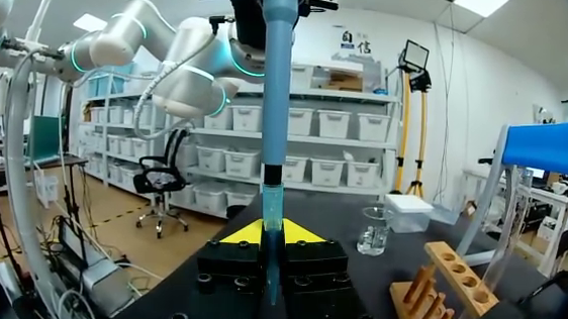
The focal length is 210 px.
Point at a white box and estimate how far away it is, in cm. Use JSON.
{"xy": [334, 120], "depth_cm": 177.2}
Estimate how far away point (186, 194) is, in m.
2.102
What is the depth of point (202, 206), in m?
2.039
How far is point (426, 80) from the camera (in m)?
1.549
